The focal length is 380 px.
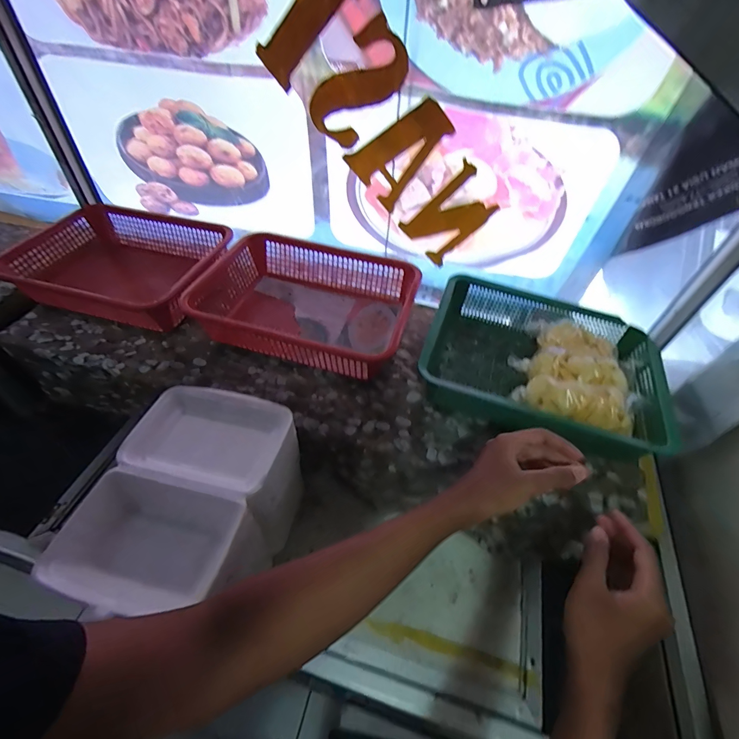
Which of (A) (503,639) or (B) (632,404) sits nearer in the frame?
(B) (632,404)

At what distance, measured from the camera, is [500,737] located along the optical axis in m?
0.523

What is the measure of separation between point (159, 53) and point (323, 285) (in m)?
0.486

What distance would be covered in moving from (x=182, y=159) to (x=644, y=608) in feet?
3.442

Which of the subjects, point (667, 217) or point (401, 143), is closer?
point (401, 143)

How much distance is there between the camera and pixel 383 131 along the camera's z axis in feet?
1.868

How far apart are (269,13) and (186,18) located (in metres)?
0.164

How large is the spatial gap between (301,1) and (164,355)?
1.728ft

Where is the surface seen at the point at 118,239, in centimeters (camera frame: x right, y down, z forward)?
(-55.4, -28.6, 85.0)

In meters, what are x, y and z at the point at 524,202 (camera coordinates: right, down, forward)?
(0.310, -0.334, 0.771)

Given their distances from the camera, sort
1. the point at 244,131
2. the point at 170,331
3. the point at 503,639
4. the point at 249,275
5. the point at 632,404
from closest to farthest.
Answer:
1. the point at 632,404
2. the point at 503,639
3. the point at 170,331
4. the point at 249,275
5. the point at 244,131

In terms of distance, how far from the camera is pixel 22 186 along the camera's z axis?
3.260ft

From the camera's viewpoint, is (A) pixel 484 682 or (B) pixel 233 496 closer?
(B) pixel 233 496

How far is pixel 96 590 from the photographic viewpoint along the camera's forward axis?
38.8 centimetres

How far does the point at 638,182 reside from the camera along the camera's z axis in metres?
0.696

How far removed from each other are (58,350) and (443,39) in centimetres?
79.1

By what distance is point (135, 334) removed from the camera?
2.147ft

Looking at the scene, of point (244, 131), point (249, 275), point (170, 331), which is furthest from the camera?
point (244, 131)

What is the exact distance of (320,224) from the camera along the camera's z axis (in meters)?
0.933

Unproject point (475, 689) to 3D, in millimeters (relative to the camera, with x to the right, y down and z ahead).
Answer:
(151, 456, 547)

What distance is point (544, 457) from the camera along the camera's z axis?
417 millimetres

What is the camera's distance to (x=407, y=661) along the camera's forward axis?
56.4 centimetres

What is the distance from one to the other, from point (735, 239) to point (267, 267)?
74.7 centimetres
